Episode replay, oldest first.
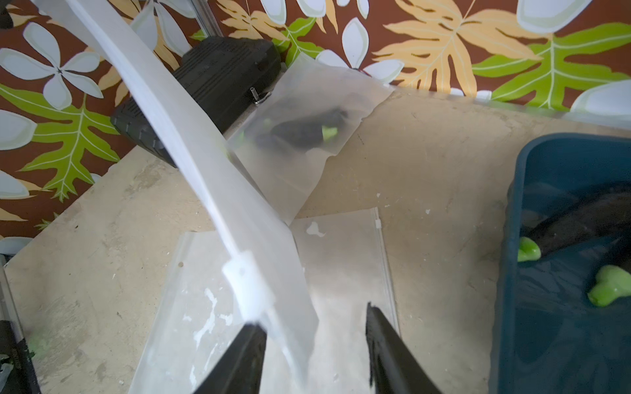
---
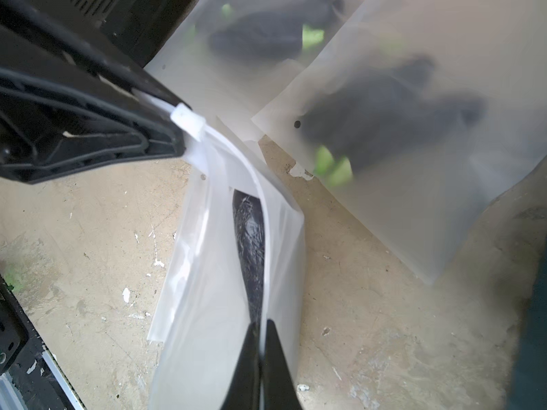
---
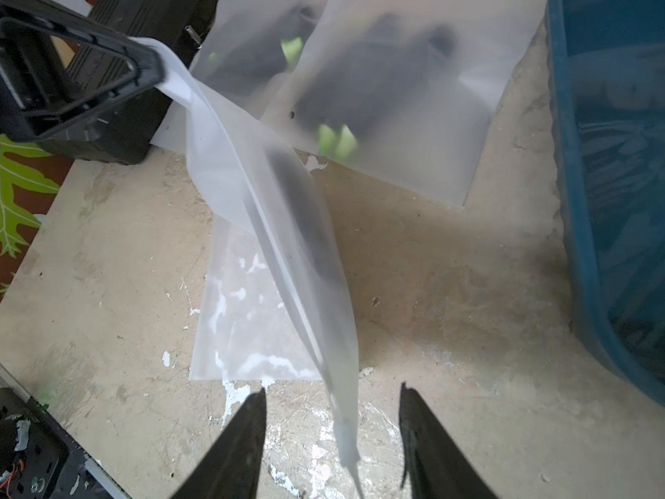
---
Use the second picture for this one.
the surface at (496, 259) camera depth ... 23 cm
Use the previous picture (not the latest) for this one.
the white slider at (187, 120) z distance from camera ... 9 cm
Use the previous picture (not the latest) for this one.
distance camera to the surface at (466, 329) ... 22 cm
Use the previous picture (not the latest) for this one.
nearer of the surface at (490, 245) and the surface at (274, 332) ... The surface at (274, 332)
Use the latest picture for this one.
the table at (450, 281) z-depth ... 24 cm
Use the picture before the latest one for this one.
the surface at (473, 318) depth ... 23 cm
